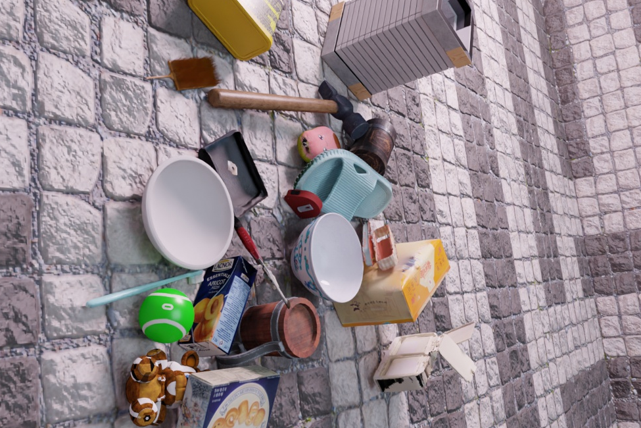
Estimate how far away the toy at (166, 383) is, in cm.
71.3
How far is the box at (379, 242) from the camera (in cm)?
109.4
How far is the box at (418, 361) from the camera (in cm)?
109.6
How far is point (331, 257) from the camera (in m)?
0.95
